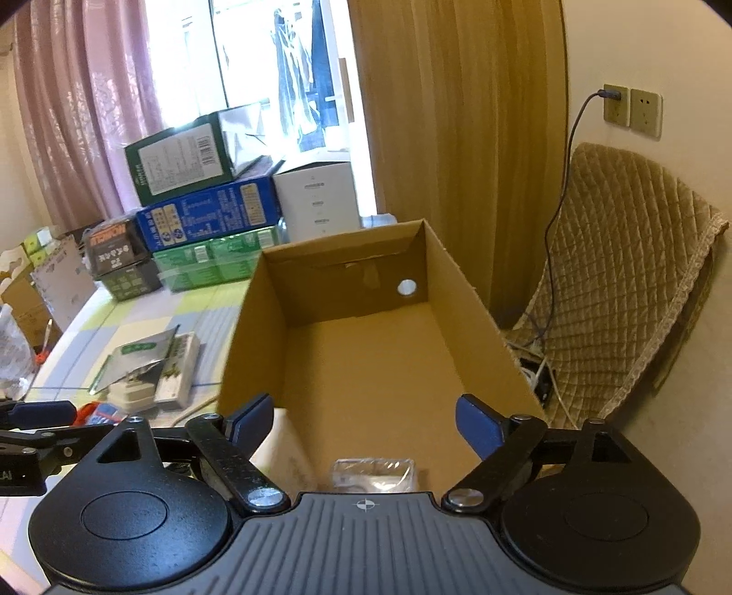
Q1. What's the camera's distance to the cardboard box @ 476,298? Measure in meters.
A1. 0.278 m.

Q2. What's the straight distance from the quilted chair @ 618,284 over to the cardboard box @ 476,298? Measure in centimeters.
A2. 46.4 cm.

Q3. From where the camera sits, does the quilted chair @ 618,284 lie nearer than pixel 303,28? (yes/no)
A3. Yes.

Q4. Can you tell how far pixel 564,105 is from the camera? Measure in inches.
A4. 24.1 in.

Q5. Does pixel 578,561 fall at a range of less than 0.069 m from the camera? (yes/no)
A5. Yes.

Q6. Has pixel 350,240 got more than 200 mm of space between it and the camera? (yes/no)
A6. Yes.

